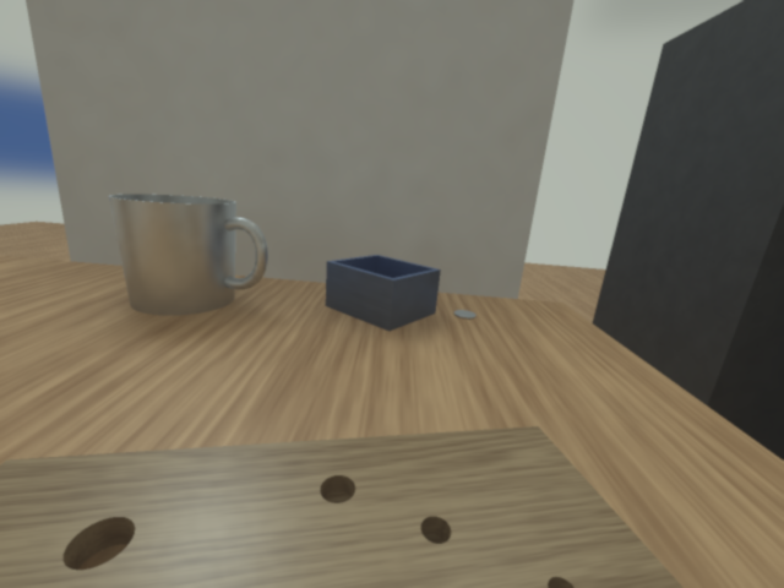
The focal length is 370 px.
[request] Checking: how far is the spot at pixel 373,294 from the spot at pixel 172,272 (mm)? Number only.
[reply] 154
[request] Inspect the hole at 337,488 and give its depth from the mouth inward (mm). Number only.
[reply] 7
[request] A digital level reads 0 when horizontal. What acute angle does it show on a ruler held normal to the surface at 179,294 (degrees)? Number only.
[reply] 3
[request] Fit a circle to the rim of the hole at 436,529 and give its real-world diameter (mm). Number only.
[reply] 10
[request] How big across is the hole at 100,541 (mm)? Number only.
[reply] 16
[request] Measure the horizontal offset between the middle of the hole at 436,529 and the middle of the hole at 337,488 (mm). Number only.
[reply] 35
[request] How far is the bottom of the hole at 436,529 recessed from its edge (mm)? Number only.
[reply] 8
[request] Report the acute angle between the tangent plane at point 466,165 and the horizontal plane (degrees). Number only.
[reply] 90
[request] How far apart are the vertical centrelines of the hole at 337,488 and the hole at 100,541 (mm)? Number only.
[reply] 67
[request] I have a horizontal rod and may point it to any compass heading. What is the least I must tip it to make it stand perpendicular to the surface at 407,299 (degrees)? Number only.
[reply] 0
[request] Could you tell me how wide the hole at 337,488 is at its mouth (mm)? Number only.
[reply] 12
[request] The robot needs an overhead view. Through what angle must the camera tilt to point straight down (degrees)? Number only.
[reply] 73
